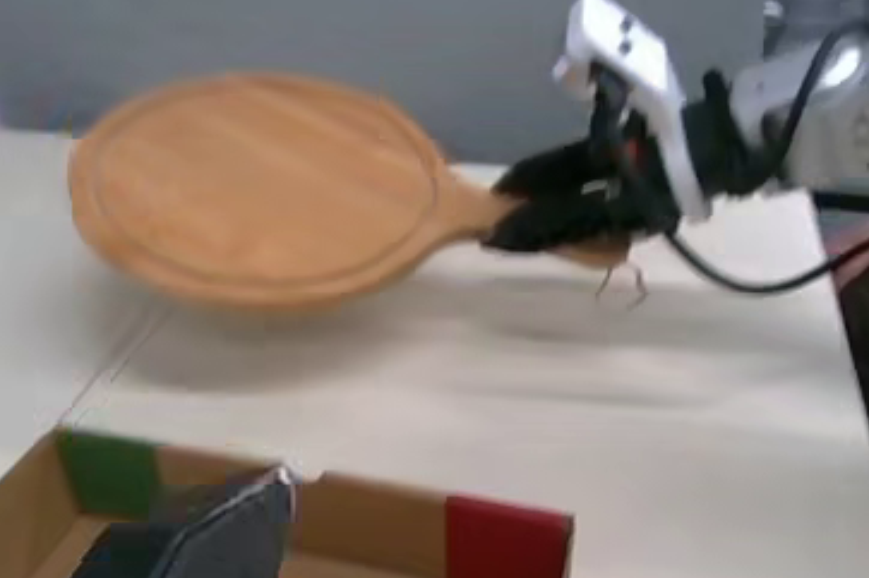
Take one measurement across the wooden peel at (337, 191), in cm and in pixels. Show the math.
Real size ≈ 20.5 cm
Endpoints: (73, 191), (490, 191)
Size in the image = 490 − 73 = 417 px
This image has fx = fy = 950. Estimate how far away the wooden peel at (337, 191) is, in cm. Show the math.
Depth = focal length × real size / size in the image = 950 × 20.5 / 417 = 46.7 cm
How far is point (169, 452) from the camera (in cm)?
36.8
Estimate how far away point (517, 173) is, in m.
0.488
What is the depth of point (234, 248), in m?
0.462
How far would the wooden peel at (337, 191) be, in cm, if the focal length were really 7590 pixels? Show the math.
Depth = focal length × real size / size in the image = 7590 × 20.5 / 417 = 373.1 cm
